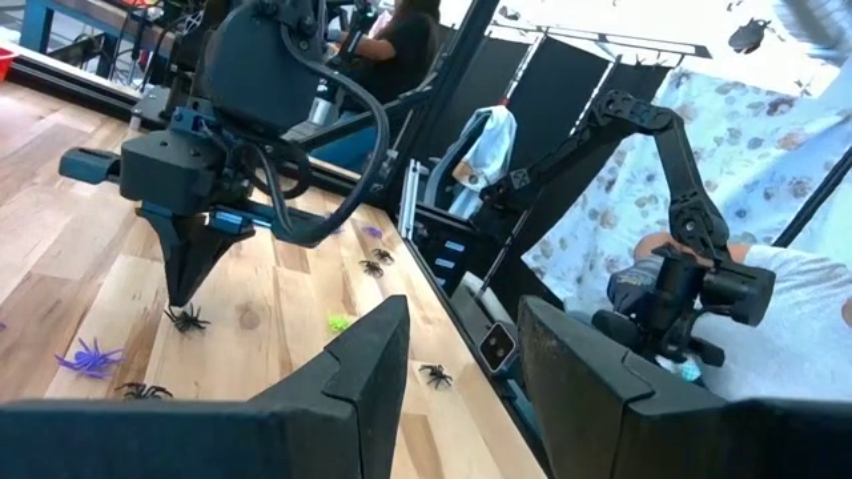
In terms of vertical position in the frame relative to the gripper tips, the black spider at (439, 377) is further down.
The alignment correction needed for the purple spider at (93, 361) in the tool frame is 22.3 centimetres left and 10.7 centimetres down.
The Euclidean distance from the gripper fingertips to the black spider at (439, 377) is 34.4 centimetres.
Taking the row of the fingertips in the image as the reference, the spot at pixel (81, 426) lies below it.
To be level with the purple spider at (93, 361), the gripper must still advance 13.1 centimetres.
